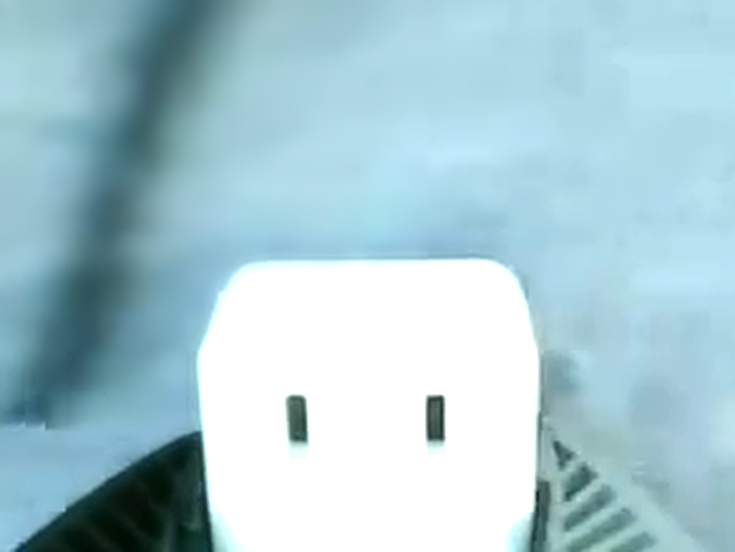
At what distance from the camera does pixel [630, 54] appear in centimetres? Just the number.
11.5
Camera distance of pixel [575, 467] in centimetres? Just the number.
11.8
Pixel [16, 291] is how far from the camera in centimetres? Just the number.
12.4
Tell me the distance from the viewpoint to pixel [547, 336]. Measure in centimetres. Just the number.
12.8
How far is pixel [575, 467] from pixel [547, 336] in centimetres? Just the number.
1.6
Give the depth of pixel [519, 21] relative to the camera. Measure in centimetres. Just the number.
11.3
